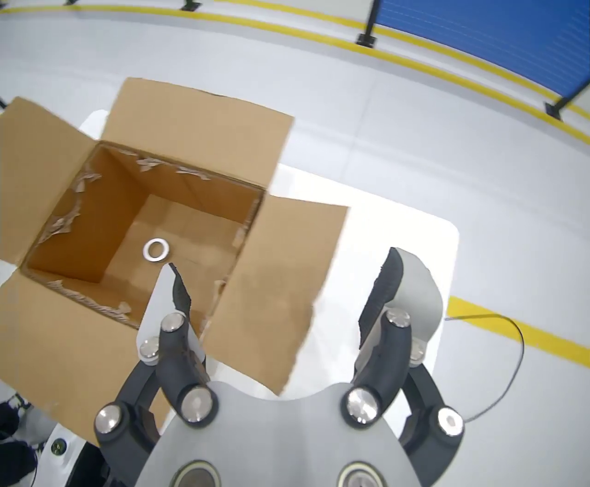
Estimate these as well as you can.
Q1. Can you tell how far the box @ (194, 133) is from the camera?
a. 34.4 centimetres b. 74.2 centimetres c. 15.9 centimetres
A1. a. 34.4 centimetres

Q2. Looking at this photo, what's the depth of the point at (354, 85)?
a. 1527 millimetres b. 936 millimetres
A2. a. 1527 millimetres

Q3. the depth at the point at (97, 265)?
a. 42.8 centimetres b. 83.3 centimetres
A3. a. 42.8 centimetres

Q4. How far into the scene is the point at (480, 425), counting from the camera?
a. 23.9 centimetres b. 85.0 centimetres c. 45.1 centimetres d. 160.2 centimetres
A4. b. 85.0 centimetres

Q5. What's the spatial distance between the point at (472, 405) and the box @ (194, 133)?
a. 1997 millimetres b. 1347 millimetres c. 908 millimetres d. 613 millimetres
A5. b. 1347 millimetres

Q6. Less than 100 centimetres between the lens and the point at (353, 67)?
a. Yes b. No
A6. b. No

